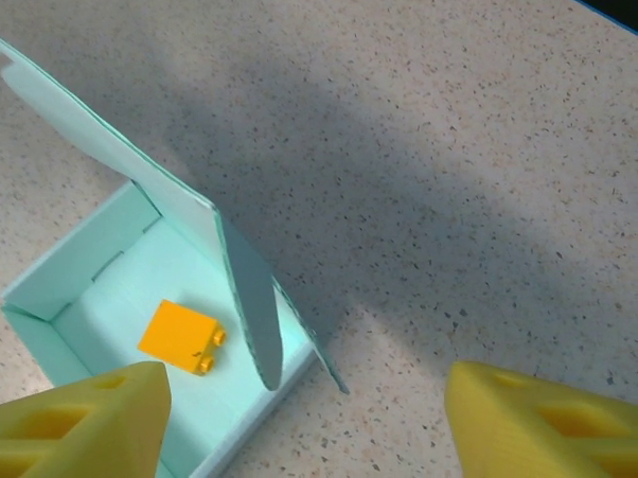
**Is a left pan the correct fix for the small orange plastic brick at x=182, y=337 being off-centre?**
yes

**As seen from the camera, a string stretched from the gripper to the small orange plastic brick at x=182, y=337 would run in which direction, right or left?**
left

